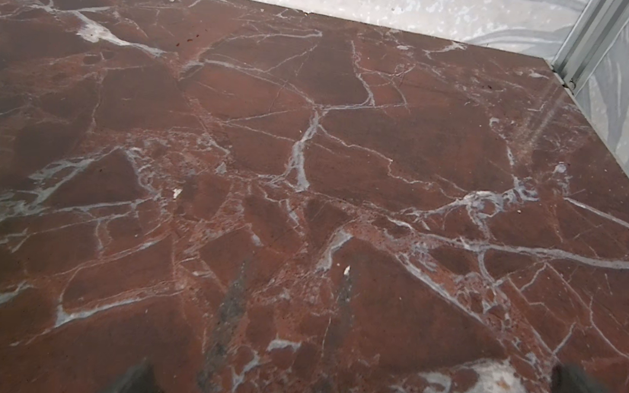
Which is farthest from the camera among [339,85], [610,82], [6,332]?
[610,82]

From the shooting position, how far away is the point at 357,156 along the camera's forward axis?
10.76 inches

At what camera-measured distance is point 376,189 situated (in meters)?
0.257

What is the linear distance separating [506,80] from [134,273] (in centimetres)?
35.7

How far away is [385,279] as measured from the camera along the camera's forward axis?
0.218 m

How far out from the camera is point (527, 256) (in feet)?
0.796

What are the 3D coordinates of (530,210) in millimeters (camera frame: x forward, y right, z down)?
(269, 152, 9)

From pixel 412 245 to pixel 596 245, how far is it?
13.5cm

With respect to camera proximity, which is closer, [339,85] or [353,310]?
[353,310]

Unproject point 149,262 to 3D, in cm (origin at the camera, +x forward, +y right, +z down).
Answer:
(20.4, -7.8, 2.8)

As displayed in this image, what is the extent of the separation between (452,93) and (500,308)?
193mm

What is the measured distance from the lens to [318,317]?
19.9 centimetres

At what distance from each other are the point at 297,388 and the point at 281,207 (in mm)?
92

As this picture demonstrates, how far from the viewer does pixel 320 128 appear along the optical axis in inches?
11.24

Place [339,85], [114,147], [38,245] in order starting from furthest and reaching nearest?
[339,85] > [114,147] > [38,245]

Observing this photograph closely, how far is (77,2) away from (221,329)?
292 millimetres

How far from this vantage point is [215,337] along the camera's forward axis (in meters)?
0.187

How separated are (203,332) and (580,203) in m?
0.268

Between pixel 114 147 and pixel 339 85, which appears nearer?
pixel 114 147

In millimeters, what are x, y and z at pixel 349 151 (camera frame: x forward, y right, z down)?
(275, 25, -30)

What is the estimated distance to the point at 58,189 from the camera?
22.1cm

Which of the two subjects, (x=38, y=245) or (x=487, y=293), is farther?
(x=487, y=293)

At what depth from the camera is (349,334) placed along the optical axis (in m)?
0.197
